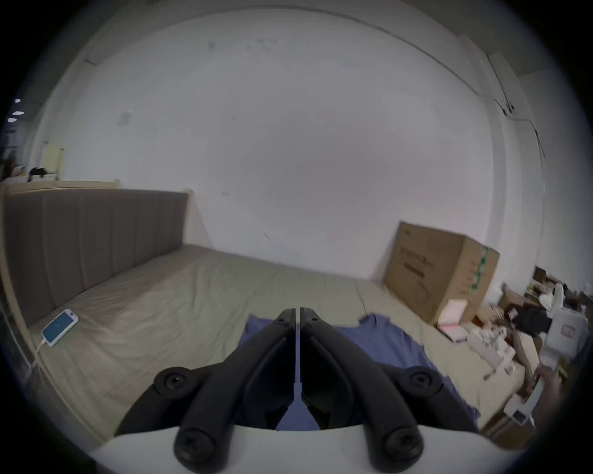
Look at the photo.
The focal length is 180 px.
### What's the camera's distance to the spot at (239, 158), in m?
1.038 meters

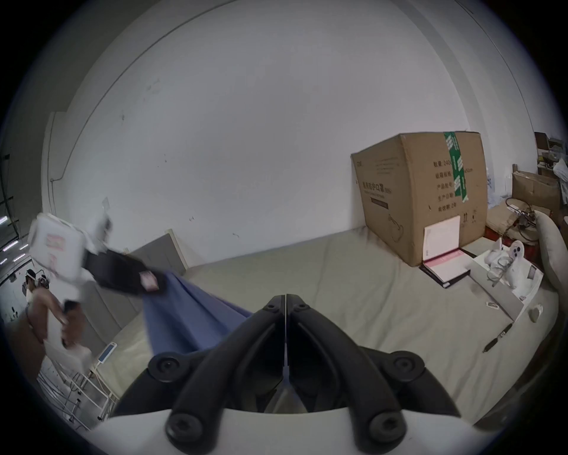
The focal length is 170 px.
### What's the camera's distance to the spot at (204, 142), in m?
1.048 meters

